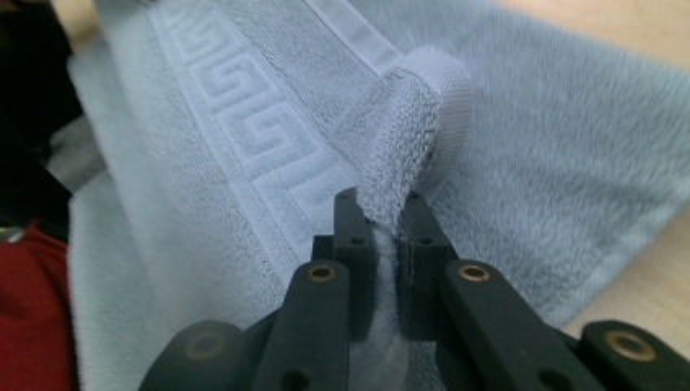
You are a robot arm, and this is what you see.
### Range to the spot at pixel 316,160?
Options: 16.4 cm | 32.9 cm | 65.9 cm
16.4 cm

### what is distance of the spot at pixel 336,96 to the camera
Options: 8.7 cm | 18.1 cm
18.1 cm

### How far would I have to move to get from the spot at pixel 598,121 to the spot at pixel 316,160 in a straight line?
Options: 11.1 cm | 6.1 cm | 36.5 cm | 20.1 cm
11.1 cm

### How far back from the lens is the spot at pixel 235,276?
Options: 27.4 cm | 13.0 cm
13.0 cm

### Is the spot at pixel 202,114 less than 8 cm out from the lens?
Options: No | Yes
No

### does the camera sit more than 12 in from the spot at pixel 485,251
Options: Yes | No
No

